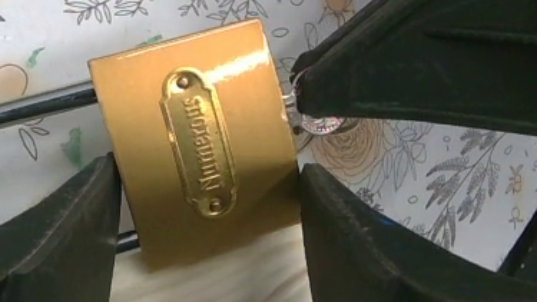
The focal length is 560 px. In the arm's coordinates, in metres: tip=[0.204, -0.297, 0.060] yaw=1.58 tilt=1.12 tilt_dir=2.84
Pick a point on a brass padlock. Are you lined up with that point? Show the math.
Brass padlock: pixel (192, 105)
Spot straight below the gripper: (212, 174)
Offset right in the picture ≈ -0.012 m
Offset up in the picture ≈ 0.016 m
Picture right, in the arm's axes = (cos(yaw), sin(yaw)) = (cos(1.58), sin(1.58)) = (-0.009, 1.000)
Picture up, in the arm's axes = (-sin(yaw), cos(yaw)) = (-1.000, -0.009)
Move = offset right · picture right + offset up · picture up = -0.012 · (-0.009, 1.000) + 0.016 · (-1.000, -0.009) = (-0.016, -0.012) m
Target = tip + move = (0.204, -0.297) + (-0.016, -0.012) = (0.188, -0.309) m
Length of the move = √((-0.016)² + (-0.012)²) = 0.02000 m
Lined up (within 0.02 m)? 0.02000 ≥ 0.02, so no
